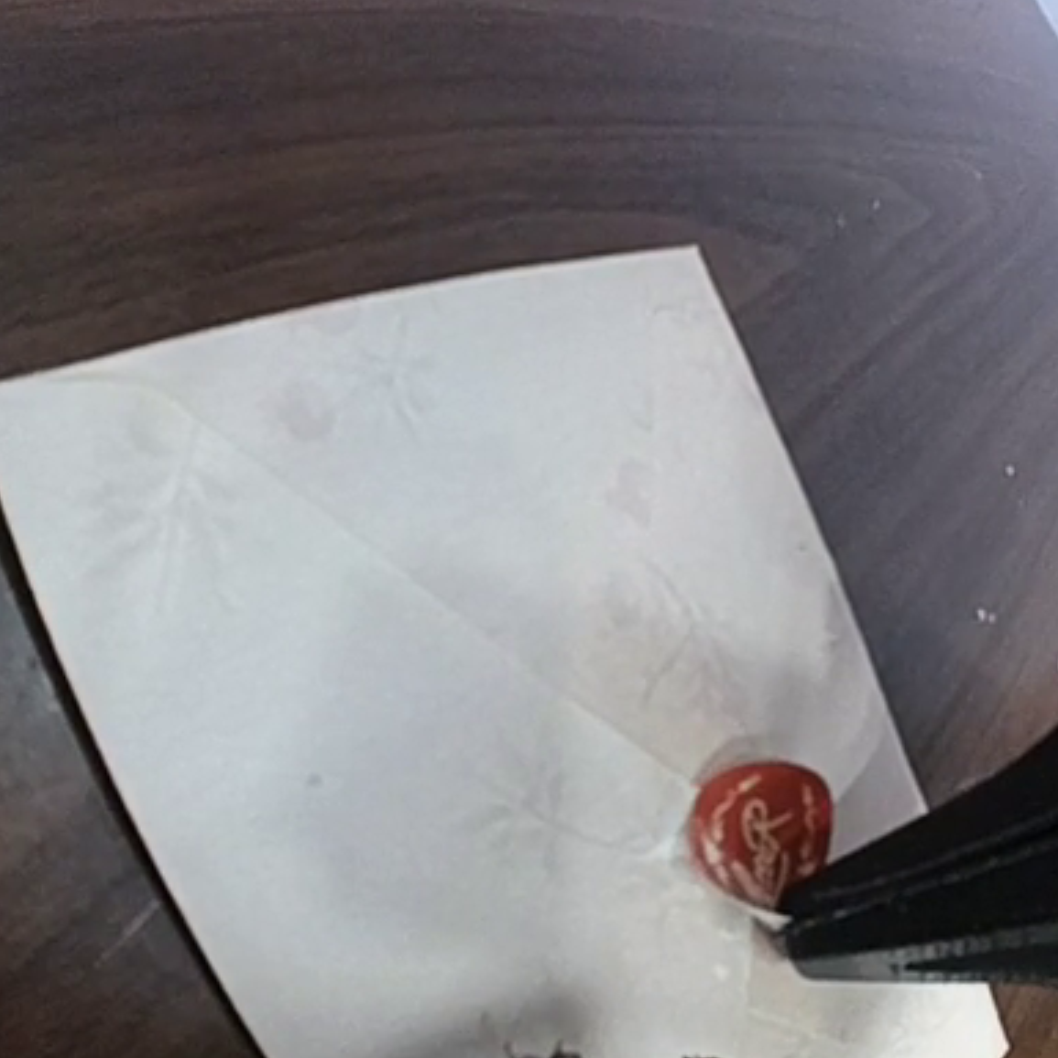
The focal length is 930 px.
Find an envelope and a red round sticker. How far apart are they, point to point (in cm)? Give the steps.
Envelope: at (421, 578), depth ≈ 9.8 cm
Red round sticker: at (762, 817), depth ≈ 11.4 cm
Difference in the image plane ≈ 4.9 cm
Depth difference = 11.4 − 9.8 = 1.6 cm
Distance = √(difference in the image plane² + depth difference²) = √(4.9² + 1.6²) = 5.2 cm
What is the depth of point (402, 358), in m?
0.10
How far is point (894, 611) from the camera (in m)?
0.16
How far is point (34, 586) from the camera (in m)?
0.07
